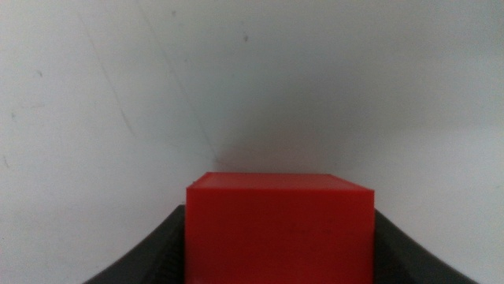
Input: To point the jaws dead-on at the red cube at [277, 229], how much should they move horizontally and vertically in the gripper's frame in cm?
Output: 0.1 cm right and 1.2 cm up.
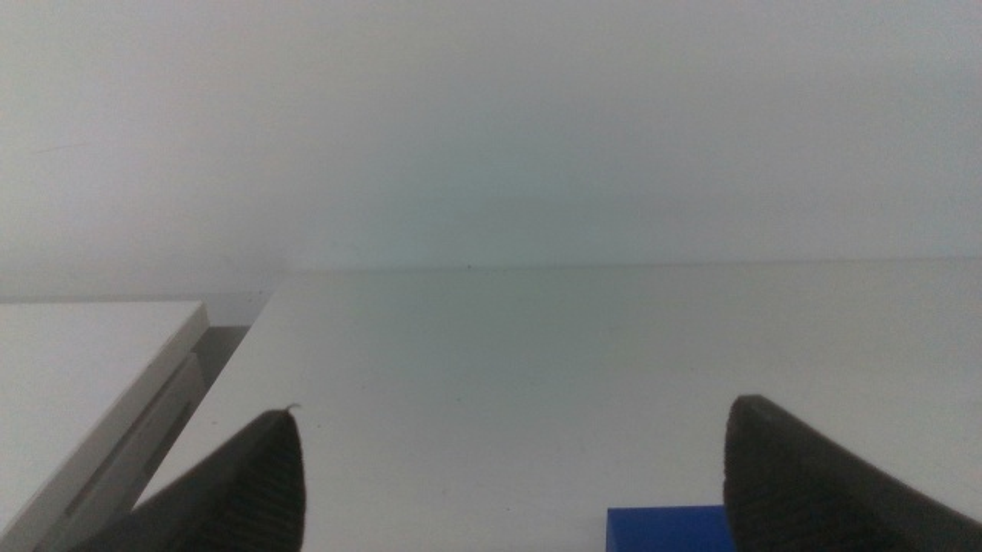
Input: To point the jaws dead-on at the blue cube at [672, 528], how much should they move horizontally and vertically in the gripper's frame in cm?
Output: 7.5 cm right and 13.6 cm down.
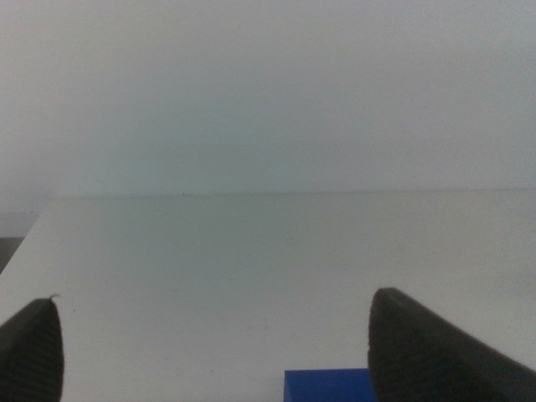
Input: To point the jaws dead-on at the blue cube at [326, 384], how much should they move horizontally and vertically in the gripper's frame in cm?
Output: 7.2 cm right and 13.6 cm down.
